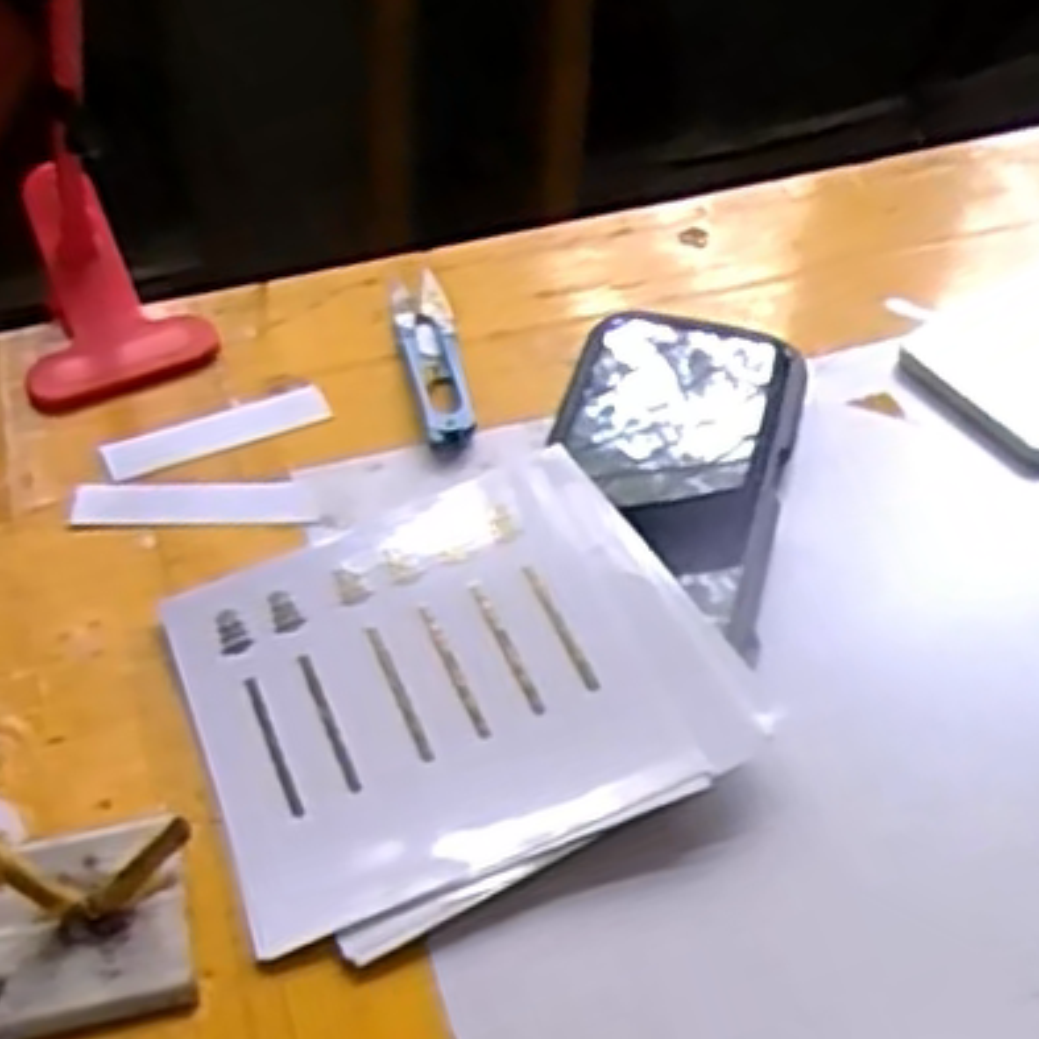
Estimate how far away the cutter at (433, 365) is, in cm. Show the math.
Edges: (417, 274), (457, 457)
Actual span across the view ≈ 7.2 cm
Span in pixels = √((457 - 417)² + (457 - 274)²) = 187 px
Focal length ≈ 1510 px
Depth = focal length × actual span / span in pixels = 1510 × 7.2 / 187 = 58.1 cm
